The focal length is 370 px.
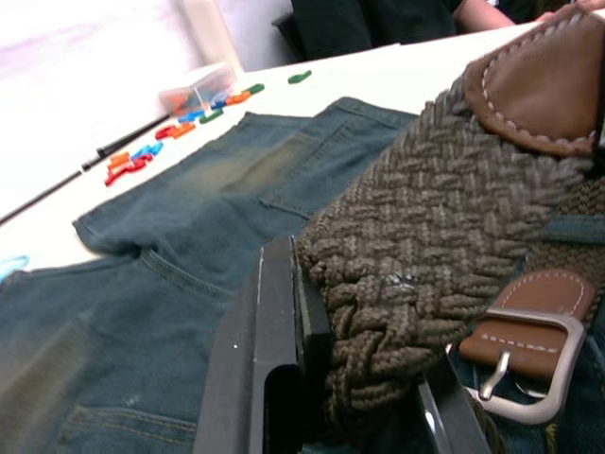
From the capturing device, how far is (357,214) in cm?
6.9

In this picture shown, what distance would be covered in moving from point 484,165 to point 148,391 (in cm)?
19.8

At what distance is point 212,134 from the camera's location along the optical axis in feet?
1.888

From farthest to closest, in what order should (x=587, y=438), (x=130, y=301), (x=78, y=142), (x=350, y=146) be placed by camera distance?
(x=78, y=142), (x=350, y=146), (x=130, y=301), (x=587, y=438)

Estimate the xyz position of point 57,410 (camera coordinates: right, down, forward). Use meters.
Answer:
(-0.134, 0.101, 0.204)

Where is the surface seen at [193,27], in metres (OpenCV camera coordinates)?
(-0.222, -0.414, 0.768)

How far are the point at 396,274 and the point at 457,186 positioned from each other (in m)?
0.018

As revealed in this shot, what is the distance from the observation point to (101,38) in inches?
26.03

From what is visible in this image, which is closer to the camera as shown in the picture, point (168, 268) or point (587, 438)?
point (587, 438)

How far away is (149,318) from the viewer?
0.244 metres

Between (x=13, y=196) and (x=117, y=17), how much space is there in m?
0.369

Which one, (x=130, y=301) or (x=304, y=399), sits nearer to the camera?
(x=304, y=399)

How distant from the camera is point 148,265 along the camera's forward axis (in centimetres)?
28.6

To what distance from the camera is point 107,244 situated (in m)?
0.354

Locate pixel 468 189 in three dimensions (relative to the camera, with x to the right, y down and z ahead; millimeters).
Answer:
(28, -6, 62)

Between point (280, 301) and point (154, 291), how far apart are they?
223 mm

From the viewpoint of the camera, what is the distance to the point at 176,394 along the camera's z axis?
187mm

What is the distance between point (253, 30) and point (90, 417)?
893 millimetres

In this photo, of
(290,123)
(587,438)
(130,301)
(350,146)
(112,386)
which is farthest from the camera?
(290,123)

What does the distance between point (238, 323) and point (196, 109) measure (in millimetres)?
722

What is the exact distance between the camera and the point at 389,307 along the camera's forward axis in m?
0.058

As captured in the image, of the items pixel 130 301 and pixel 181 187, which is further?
pixel 181 187

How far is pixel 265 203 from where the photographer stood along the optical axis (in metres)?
0.321
